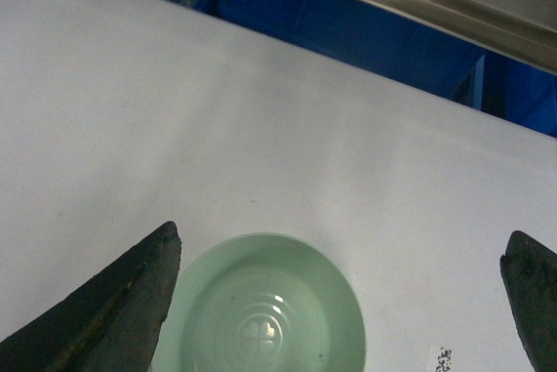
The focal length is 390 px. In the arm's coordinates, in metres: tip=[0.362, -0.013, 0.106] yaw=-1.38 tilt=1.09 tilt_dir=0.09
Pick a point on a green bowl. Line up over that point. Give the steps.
Green bowl: pixel (262, 306)
Spot straight below the gripper: (268, 326)
Gap right in the image ≈ -0.006 m
Gap up in the image ≈ 0.012 m
Image right, in the arm's axes = (cos(yaw), sin(yaw)) = (cos(-1.38), sin(-1.38)) = (0.190, -0.982)
Image up, in the arm's axes = (-sin(yaw), cos(yaw)) = (0.982, 0.190)
Move = gap right × image right + gap up × image up = -0.006 × (0.190, -0.982) + 0.012 × (0.982, 0.190) = (0.011, 0.008) m
New position = tip + move = (0.362, -0.013) + (0.011, 0.008) = (0.373, -0.005) m
Distance to move = √(0.011² + 0.008²) = 0.014 m
Lined up before moving (within 0.02 m)? 0.014 < 0.02, so yes
